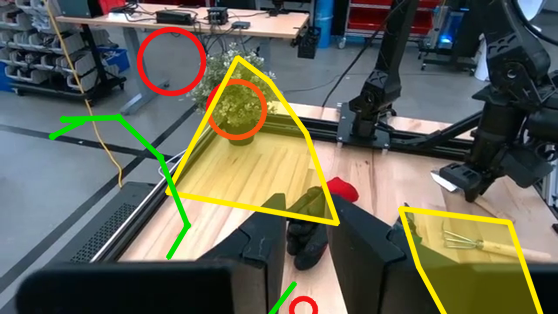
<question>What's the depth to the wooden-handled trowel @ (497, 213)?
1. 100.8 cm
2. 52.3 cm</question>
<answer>2.</answer>
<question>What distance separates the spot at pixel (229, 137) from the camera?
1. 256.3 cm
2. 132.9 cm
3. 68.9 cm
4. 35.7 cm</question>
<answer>3.</answer>
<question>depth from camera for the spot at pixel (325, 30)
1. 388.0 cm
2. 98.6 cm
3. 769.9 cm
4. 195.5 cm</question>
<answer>1.</answer>
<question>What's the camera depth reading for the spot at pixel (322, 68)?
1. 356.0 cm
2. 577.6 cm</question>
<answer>1.</answer>
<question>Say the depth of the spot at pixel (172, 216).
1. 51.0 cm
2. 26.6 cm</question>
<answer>1.</answer>
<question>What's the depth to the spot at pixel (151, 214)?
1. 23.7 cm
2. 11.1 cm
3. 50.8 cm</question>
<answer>3.</answer>
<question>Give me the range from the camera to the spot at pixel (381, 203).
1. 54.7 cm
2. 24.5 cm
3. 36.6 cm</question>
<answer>1.</answer>
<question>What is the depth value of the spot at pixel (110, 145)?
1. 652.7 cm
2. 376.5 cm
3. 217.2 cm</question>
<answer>3.</answer>
